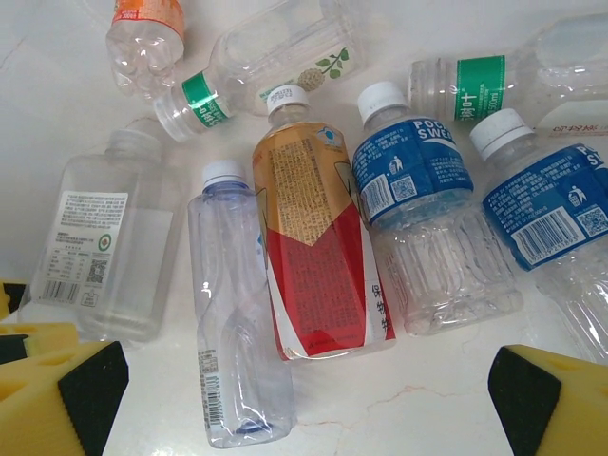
Query: hey, is the gripper to the right of the orange-label bottle near (x=330, y=309) right now?
(a) Yes (b) No
Result: (b)
Query: From the blue-labelled bottle near (x=444, y=266), is the gripper toward the right or left edge of the image?
(a) left (b) right
Result: (a)
Query: The white cap near (x=503, y=127) right of jaws?
(a) Yes (b) No
Result: (a)
Query: Which way does the white cap near (x=503, y=127) have to go in the picture to reach the blue-labelled bottle near (x=444, y=266)? Up or down?
(a) up (b) down
Result: (b)
Query: Should the orange-label bottle near (x=330, y=309) go down or up in the frame in order to reach the white cap near (x=503, y=127)?
(a) up (b) down
Result: (a)
